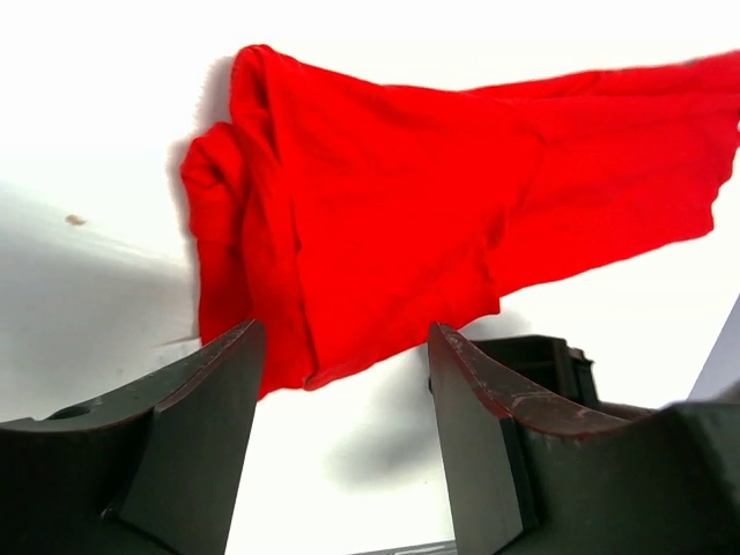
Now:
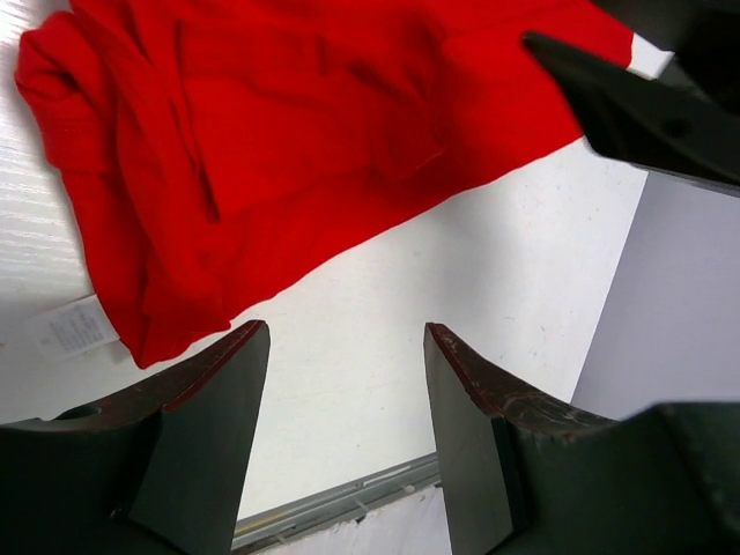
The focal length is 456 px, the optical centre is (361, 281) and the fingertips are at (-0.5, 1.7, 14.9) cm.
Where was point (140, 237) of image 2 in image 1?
[245, 298]
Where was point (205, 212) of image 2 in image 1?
[300, 283]
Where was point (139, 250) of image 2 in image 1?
[244, 310]
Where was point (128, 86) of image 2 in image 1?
[261, 183]
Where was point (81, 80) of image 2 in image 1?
[227, 174]
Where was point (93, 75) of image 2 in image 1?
[236, 171]
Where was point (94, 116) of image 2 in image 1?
[231, 201]
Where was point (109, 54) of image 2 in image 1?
[250, 156]
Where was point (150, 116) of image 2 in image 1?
[274, 208]
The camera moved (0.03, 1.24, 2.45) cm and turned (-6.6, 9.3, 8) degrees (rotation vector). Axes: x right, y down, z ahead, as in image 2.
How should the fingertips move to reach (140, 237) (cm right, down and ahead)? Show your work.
Same point in image 1: (245, 298)
Lens distortion: small
Corrected for the turn = (245, 298) rotated by (6.6, -9.3, -8) degrees = (162, 267)
Shift in y = 267 - 237 = 30 px
Pixels from centre = 267 - 281 = -14 px
Depth = (focal length * move down - pixels from centre * move ahead) / shift = (456 * 1.24 - (-14) * 2.45) / 30 = (565.44 - (-34.3)) / 30 = 599.74 / 30 = 20.0 cm
Right of the camera = (x - centre x) * depth / focal length = (140 - 361) * 20.0 / 456 = -9.7 cm
Down from the camera = (y - centre y) * depth / focal length = (237 - 281) * 20.0 / 456 = -1.9 cm
Offset = (right, down, depth) - fingertips = (-9.7, -1.9, 20.0) - (-0.5, 1.7, 14.9) = (-9.2, -3.6, 5.1) cm
Would closing now pinch that exact spot? no
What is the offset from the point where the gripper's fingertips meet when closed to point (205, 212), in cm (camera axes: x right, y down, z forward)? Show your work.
Same point in image 1: (300, 283)
Lens distortion: small
Corrected for the turn = (300, 283) rotated by (6.6, -9.3, -8) degrees = (219, 244)
Shift in y = 244 - 212 = 32 px
Pixels from centre = 244 - 281 = -37 px
Depth = (focal length * move down - pixels from centre * move ahead) / shift = (456 * 1.24 - (-37) * 2.45) / 32 = (565.44 - (-90.65)) / 32 = 656.09 / 32 = 20.5 cm
Right of the camera = (x - centre x) * depth / focal length = (205 - 361) * 20.5 / 456 = -7.0 cm
Down from the camera = (y - centre y) * depth / focal length = (212 - 281) * 20.5 / 456 = -3.1 cm
Offset = (right, down, depth) - fingertips = (-7.0, -3.1, 20.5) - (-0.5, 1.7, 14.9) = (-6.5, -4.8, 5.6) cm
Would closing now pinch that exact spot? no
